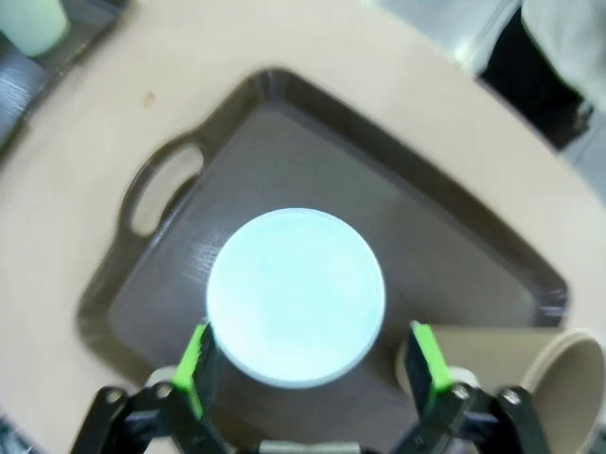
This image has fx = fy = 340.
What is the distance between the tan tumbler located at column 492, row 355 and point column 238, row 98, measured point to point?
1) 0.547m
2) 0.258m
2) 0.258m
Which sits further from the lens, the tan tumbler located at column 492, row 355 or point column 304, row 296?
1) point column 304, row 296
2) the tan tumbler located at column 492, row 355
1) point column 304, row 296
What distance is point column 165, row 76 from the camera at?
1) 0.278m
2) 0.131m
1) 0.278m
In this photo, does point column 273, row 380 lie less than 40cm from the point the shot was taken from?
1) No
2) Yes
2) Yes
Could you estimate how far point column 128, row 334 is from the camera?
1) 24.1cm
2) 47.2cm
1) 24.1cm
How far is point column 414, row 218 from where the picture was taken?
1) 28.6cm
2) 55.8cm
1) 28.6cm
